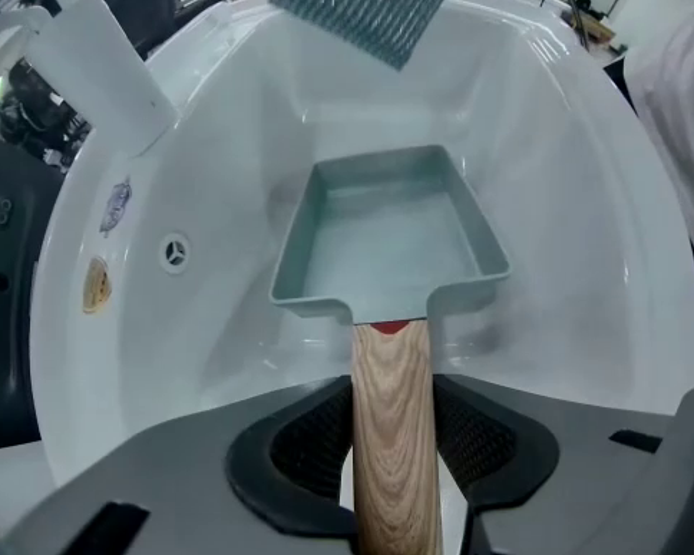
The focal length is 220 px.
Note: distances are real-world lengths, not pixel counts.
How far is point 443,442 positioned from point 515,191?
0.801 feet

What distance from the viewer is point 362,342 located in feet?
0.337

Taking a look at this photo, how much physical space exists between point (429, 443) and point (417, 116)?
339 millimetres

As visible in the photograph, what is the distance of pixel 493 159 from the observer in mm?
202

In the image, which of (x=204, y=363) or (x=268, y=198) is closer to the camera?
(x=204, y=363)

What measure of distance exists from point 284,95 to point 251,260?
21.8cm

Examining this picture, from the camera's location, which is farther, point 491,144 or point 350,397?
point 491,144

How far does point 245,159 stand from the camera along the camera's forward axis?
206 mm

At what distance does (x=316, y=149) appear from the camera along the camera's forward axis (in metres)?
0.277

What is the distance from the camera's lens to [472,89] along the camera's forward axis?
197 mm

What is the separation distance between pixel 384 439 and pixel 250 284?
189mm

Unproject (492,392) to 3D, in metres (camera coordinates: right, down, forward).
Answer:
(0.052, 0.044, 0.064)

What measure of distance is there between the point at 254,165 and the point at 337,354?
21.2cm

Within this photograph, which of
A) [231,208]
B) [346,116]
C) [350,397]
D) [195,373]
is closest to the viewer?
[350,397]

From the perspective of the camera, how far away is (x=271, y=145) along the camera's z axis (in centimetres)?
23.4

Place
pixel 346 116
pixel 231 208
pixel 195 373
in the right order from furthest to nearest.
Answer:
pixel 346 116, pixel 231 208, pixel 195 373

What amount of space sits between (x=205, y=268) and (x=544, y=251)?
12.23 inches

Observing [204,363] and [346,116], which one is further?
[346,116]

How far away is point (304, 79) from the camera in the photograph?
230 millimetres

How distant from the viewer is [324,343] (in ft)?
0.666

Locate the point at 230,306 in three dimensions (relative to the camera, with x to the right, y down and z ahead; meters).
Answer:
(-0.109, 0.026, 0.195)

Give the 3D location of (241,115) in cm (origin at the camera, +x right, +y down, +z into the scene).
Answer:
(-11.6, -16.5, 18.9)

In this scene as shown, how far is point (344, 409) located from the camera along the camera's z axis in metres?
0.088
